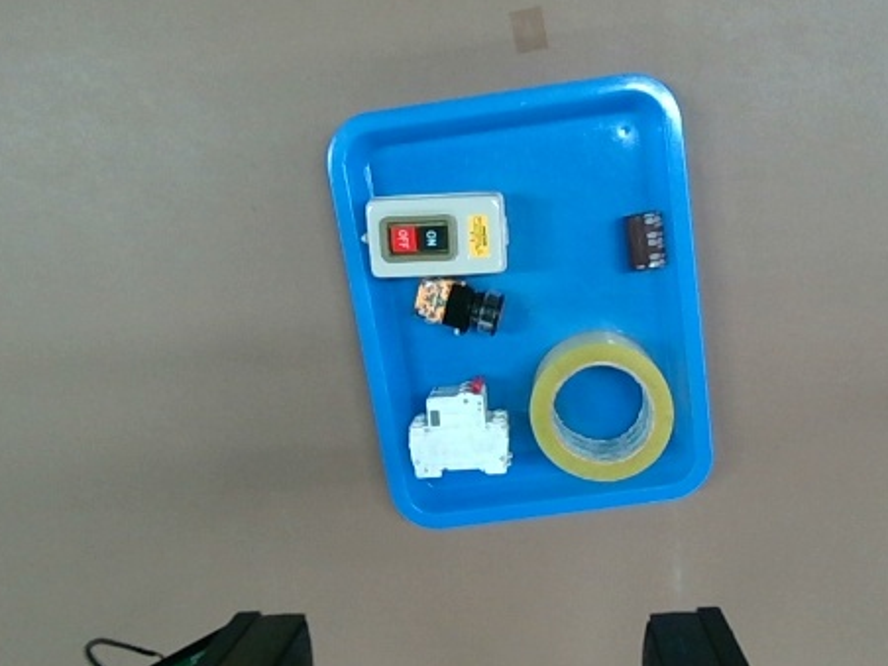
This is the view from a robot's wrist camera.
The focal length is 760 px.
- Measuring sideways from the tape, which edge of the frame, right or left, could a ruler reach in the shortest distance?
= right
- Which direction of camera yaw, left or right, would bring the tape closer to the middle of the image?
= right
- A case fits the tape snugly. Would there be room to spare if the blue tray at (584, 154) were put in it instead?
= no
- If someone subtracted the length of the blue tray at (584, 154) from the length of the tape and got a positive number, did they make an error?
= yes
